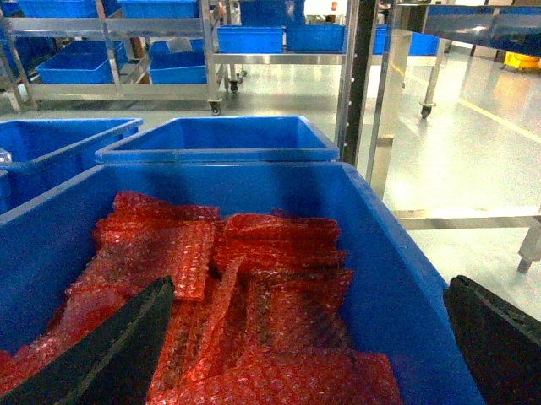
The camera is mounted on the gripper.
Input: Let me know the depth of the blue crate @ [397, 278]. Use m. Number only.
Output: 0.245
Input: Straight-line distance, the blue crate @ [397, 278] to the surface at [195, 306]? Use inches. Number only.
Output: 7.5
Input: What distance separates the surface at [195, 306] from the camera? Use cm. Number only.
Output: 32.6
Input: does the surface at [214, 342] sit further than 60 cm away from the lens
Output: Nope
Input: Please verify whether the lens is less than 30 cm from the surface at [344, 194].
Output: Nope
